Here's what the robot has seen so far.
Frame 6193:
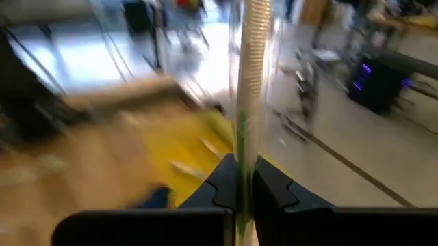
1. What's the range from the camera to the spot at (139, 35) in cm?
327 cm
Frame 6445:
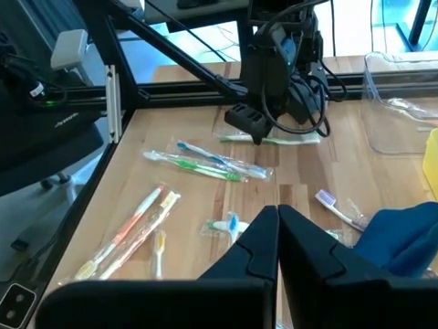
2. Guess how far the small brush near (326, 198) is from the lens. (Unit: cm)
43 cm
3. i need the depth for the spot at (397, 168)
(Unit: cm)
45 cm
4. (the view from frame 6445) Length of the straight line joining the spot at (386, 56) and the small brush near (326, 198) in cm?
46 cm
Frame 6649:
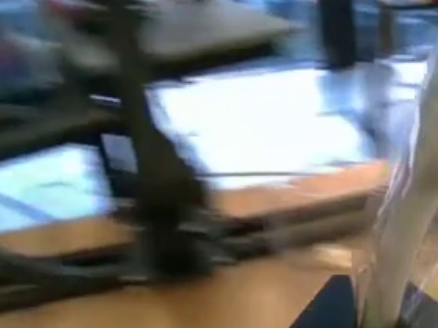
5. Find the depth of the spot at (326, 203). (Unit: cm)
73 cm
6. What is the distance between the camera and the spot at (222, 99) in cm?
348 cm
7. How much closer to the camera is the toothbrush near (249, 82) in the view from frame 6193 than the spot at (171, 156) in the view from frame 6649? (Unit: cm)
51 cm
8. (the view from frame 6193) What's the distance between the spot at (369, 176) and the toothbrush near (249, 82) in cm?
193 cm
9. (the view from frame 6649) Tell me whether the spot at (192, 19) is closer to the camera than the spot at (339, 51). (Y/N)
Y
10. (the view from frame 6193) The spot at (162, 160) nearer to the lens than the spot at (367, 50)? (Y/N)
Y
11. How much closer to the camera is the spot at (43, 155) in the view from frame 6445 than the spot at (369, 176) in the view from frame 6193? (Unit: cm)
51 cm
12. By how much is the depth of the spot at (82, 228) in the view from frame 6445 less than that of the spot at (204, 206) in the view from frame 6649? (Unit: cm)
16 cm
